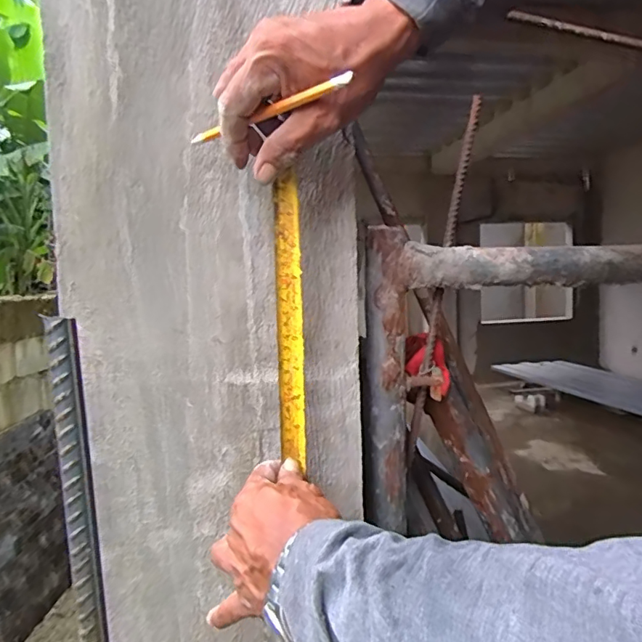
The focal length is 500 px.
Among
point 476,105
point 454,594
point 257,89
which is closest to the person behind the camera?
point 454,594

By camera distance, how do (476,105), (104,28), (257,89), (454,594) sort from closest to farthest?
(454,594), (257,89), (104,28), (476,105)

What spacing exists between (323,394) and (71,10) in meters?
0.39

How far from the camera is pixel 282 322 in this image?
416mm

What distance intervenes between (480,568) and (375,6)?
1.150ft

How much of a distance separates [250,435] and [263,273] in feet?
0.48

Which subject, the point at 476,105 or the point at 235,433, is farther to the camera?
the point at 476,105

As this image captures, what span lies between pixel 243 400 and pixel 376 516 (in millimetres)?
207

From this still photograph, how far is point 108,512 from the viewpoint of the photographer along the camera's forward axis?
1.430 ft

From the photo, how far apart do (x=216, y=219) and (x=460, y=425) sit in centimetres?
38.6

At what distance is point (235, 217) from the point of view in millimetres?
438

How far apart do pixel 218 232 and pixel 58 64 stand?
184 mm

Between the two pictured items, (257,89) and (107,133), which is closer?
(257,89)

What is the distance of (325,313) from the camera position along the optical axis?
1.494ft

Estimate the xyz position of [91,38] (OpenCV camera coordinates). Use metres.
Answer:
(-0.189, -0.233, 0.410)

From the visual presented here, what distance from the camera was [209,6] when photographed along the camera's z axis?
425 mm

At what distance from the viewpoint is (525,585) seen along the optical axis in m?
0.16

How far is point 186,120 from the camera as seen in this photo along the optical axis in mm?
425

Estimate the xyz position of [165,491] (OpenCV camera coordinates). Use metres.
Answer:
(-0.139, 0.152, 0.444)

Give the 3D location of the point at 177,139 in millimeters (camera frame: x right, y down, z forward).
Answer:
(-123, -155, 425)

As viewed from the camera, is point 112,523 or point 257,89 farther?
point 112,523

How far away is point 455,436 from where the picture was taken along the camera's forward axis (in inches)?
24.19

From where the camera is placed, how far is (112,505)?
43.6 centimetres
